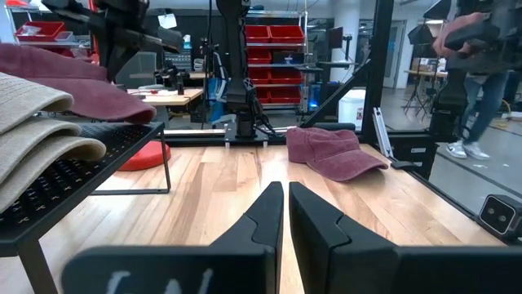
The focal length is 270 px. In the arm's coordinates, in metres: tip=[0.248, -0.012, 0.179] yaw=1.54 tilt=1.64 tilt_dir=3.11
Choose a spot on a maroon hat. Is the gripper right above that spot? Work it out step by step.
Maroon hat: pixel (66, 73)
Going straight down, the gripper lands: below the image
Gap right in the image ~ -0.267 m
Gap up in the image ~ 0.252 m
Image right, in the arm's axes = (cos(yaw), sin(yaw)) = (cos(1.54), sin(1.54)) = (0.031, 1.000)
Image up, in the arm's axes = (-sin(yaw), cos(yaw)) = (-1.000, 0.031)
Move = gap right * image right + gap up * image up = -0.267 * (0.031, 1.000) + 0.252 * (-1.000, 0.031) = (-0.260, -0.259) m
New position = tip + move = (0.248, -0.012) + (-0.260, -0.259) = (-0.012, -0.271) m
Length of the move = sqrt((-0.260)**2 + (-0.259)**2) = 0.367 m
Lined up (within 0.02 m)? 0.367 >= 0.02, so no
